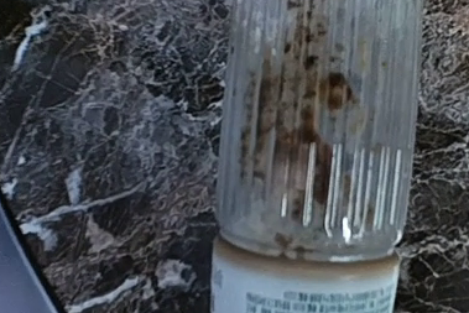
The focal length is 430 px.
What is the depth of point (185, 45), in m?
0.145
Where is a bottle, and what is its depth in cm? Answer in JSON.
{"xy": [318, 123], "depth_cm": 9.0}
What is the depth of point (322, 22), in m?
0.087
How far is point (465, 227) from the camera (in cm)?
13.8
